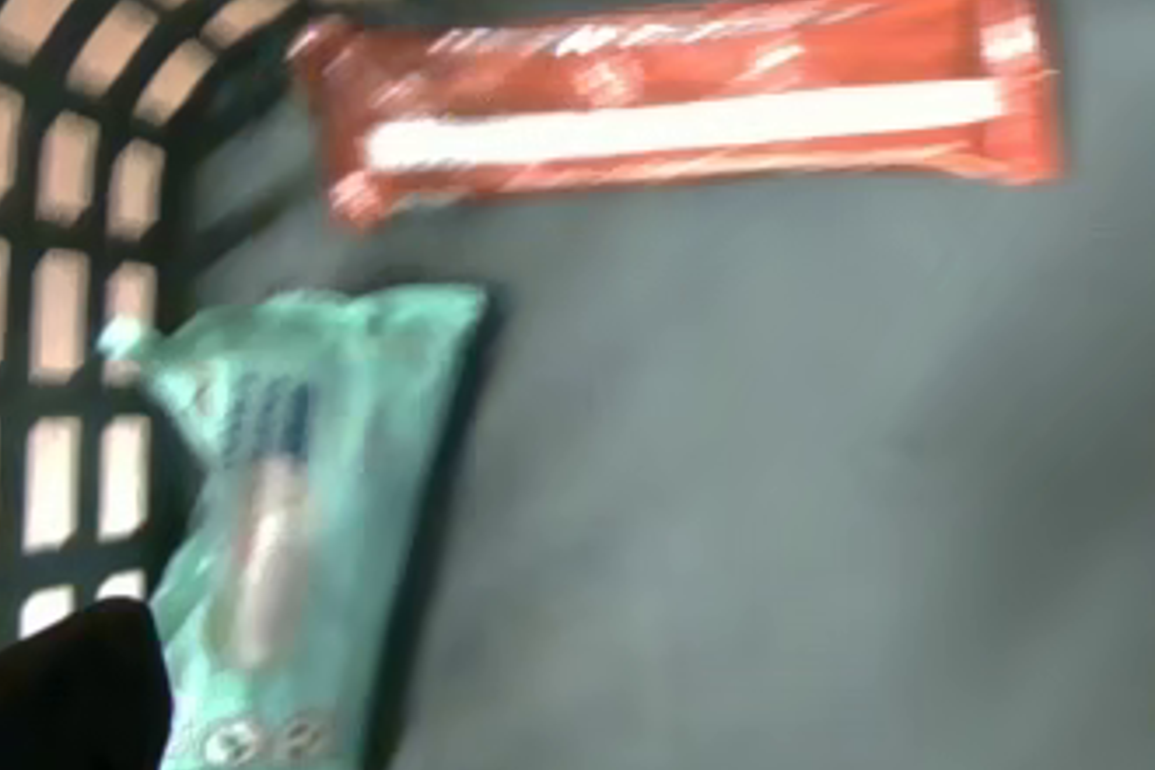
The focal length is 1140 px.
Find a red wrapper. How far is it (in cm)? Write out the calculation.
Location: (883, 75)
Opposite edges: (317, 124), (1050, 74)
Apparent size = sqrt((1050 - 317)^2 + (124 - 74)^2) = 735 px
Actual size ≈ 17.7 cm
Depth = focal length * actual size / apparent size = 1140 * 17.7 / 735 = 27.5 cm
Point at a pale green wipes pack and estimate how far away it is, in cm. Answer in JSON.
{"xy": [306, 379], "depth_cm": 24.8}
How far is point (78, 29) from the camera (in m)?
0.24
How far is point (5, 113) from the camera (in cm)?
22.3
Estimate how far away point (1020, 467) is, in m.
0.27
